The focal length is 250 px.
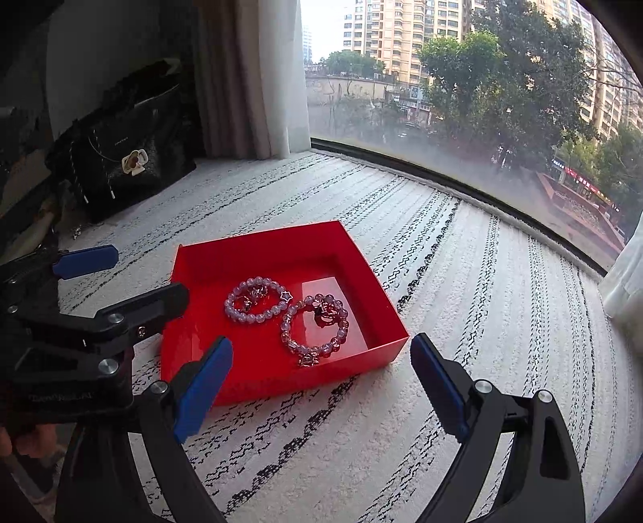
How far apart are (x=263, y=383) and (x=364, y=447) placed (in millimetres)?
102

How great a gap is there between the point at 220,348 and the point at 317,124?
0.742 m

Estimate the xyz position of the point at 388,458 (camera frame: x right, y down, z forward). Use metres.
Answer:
(0.057, 0.159, 0.156)

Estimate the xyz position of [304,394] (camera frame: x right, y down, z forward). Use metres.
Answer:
(-0.013, 0.113, 0.201)

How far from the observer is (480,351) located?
227mm

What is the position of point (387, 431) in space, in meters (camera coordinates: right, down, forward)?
(0.059, 0.141, 0.174)

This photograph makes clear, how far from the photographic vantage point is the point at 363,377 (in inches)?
8.42

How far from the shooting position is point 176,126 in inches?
19.56

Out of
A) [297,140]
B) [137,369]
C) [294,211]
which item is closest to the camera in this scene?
[137,369]

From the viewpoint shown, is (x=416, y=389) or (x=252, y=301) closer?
(x=416, y=389)

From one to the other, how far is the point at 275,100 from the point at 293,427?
664mm

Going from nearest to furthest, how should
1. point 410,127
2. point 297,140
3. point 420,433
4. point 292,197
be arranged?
point 420,433, point 292,197, point 410,127, point 297,140

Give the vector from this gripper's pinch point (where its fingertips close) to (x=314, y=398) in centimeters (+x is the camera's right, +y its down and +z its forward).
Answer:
(-0.6, 8.0, 6.9)

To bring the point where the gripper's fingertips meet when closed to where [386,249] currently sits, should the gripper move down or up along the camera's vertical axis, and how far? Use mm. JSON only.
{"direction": "up", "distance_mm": 63}

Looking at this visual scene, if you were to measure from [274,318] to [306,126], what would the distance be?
592mm

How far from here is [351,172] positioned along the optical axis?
56.4 centimetres

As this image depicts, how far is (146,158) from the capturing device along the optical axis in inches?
15.16

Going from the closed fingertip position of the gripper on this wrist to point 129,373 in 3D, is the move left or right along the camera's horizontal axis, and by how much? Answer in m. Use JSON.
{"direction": "left", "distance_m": 0.065}

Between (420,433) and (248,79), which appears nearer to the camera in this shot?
(420,433)

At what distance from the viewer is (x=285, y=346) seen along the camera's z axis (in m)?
0.235

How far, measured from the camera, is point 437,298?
0.285 meters

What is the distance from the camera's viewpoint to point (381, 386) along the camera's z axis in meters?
0.206

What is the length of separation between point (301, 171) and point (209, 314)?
41.8cm

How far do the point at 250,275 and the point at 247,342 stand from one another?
0.094m

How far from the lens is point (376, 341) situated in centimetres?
24.0

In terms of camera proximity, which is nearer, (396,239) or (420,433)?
(420,433)

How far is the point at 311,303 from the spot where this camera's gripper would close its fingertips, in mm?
141
